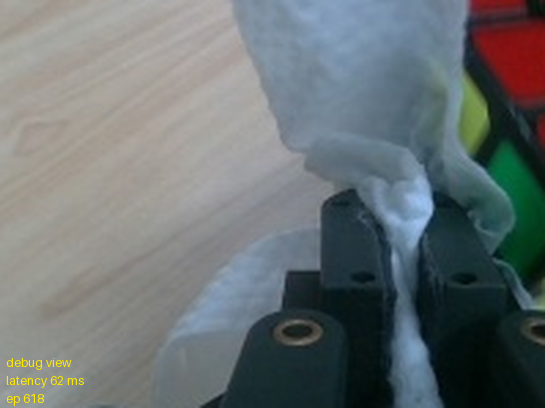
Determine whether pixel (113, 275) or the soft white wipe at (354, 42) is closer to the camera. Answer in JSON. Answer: {"value": "soft white wipe at (354, 42)"}
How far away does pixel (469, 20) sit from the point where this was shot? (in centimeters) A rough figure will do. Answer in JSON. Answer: {"value_cm": 8}
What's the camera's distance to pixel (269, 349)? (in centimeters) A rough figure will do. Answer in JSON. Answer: {"value_cm": 7}
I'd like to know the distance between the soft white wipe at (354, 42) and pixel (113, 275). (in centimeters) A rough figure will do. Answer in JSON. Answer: {"value_cm": 13}
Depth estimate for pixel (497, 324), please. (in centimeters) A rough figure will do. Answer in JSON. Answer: {"value_cm": 7}
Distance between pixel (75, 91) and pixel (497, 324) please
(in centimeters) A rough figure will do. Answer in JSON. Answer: {"value_cm": 20}
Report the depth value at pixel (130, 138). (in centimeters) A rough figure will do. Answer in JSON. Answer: {"value_cm": 22}
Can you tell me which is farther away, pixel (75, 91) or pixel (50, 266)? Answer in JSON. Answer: {"value": "pixel (75, 91)"}
